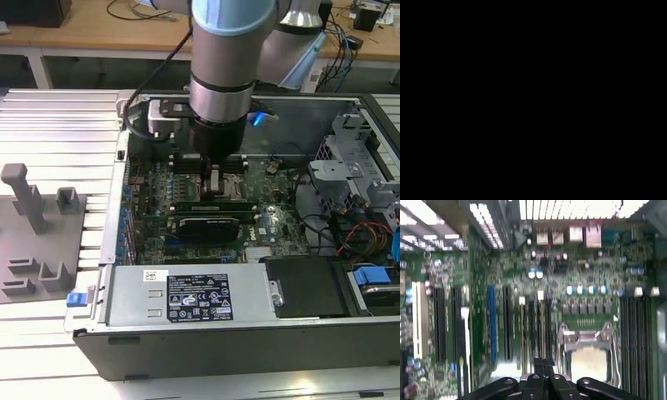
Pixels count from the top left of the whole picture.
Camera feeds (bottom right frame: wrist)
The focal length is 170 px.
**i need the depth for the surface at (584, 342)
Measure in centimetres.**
Its depth is about 19.9 centimetres.

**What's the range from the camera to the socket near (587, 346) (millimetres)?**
Depth: 199 millimetres.

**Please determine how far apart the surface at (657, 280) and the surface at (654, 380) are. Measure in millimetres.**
~126 millimetres

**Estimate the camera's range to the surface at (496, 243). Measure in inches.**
Its depth is about 7.0 inches.

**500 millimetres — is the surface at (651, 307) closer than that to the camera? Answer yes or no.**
yes

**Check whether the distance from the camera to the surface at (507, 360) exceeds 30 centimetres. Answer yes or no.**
no

